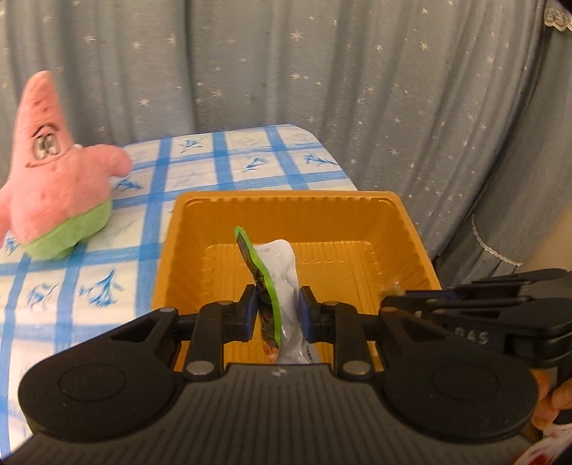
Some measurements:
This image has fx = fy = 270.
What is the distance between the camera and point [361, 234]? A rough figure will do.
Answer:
Estimated at 34 centimeters.
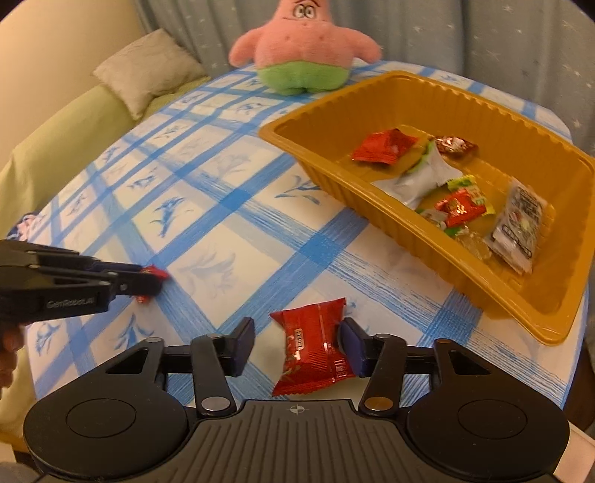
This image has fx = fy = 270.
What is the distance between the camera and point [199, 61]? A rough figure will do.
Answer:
Estimated at 106 centimeters.
